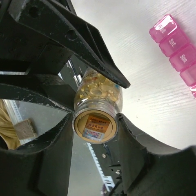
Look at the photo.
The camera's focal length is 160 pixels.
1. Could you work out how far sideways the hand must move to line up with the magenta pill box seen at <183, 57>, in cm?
Roughly 13.3 cm right for the magenta pill box seen at <183, 57>.
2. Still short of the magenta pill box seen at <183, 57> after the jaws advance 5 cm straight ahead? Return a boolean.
true
